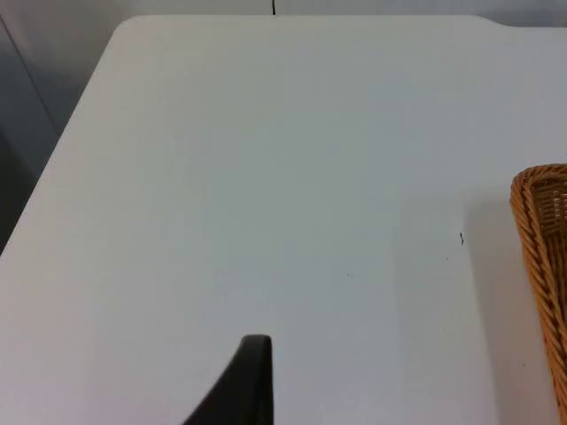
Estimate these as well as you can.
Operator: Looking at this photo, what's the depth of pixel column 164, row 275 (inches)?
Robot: 18.8 in.
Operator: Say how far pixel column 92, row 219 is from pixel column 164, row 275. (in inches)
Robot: 4.1 in.
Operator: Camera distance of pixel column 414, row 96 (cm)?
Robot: 62.4 cm.
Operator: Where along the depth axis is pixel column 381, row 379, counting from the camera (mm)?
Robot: 408 mm.
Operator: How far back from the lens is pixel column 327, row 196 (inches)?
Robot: 20.9 in.
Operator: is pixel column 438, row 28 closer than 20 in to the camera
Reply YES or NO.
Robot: NO.
